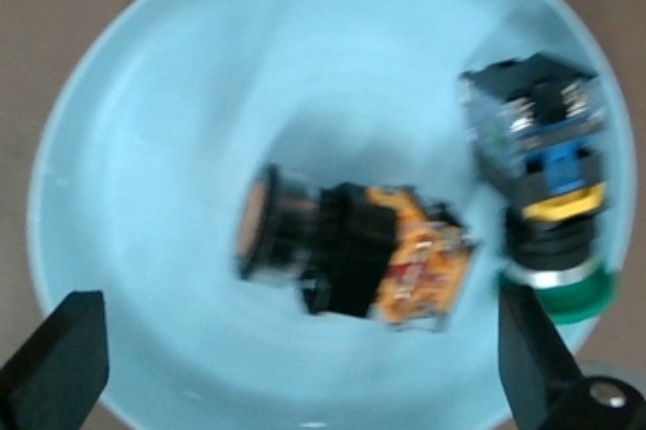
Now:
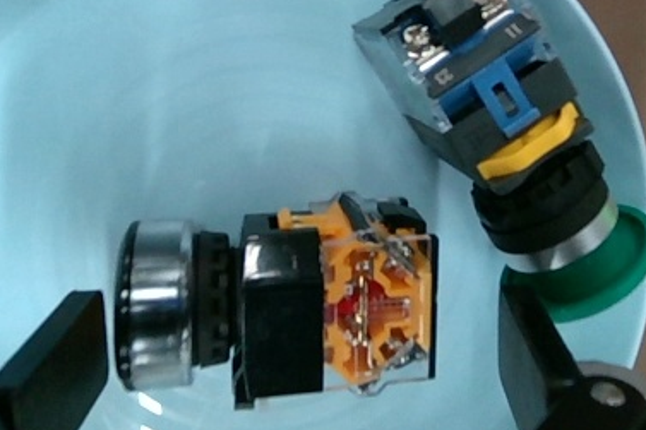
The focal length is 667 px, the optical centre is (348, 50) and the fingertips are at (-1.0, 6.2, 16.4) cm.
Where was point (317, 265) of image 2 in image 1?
[392, 235]
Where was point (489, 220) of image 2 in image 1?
[511, 240]
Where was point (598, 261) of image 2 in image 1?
[571, 292]
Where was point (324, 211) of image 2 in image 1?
[400, 196]
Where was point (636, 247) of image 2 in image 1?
[598, 291]
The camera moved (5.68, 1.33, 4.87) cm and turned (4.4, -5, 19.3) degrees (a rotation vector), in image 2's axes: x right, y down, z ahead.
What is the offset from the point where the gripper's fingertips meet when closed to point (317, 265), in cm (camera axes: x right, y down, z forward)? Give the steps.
In image 1: (392, 235)
Lens distortion: small
Corrected for the turn = (392, 235) rotated by (-4.4, 5, -19.3) degrees = (522, 257)
Shift in x = 522 - 317 = 205 px
Pixels from centre = 522 - 348 = 174 px
Depth = (focal length × move right - pixels from centre × move ahead) / shift = (667 × 5.68 - 174 × 4.87) / 205 = (3788.56 - 847.38) / 205 = 2941.18 / 205 = 14.3 cm
Right of the camera = (x - centre x) × depth / focal length = (317 - 348) × 14.3 / 667 = -0.7 cm
Down from the camera = (y - centre y) × depth / focal length = (265 - 50) × 14.3 / 667 = 4.6 cm
Offset = (right, down, depth) - fingertips = (-0.7, 4.6, 14.3) - (-1.0, 6.2, 16.4) = (0.3, -1.6, -2.1) cm
Would the fingertips close on that exact spot? maybe
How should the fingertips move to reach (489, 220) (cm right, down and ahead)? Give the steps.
In image 1: (511, 240)
Lens distortion: small
Corrected for the turn = (511, 240) rotated by (-4.4, 5, -19.3) degrees = (644, 224)
Shift in x = 644 - 489 = 155 px
Pixels from centre = 644 - 348 = 296 px
Depth = (focal length × move right - pixels from centre × move ahead) / shift = (667 × 5.68 - 296 × 4.87) / 155 = (3788.56 - 1441.52) / 155 = 2347.04 / 155 = 15.1 cm
Right of the camera = (x - centre x) × depth / focal length = (489 - 348) × 15.1 / 667 = 3.2 cm
Down from the camera = (y - centre y) × depth / focal length = (220 - 50) × 15.1 / 667 = 3.8 cm
Offset = (right, down, depth) - fingertips = (3.2, 3.8, 15.1) - (-1.0, 6.2, 16.4) = (4.2, -2.4, -1.3) cm
Would the fingertips close on that exact spot? no
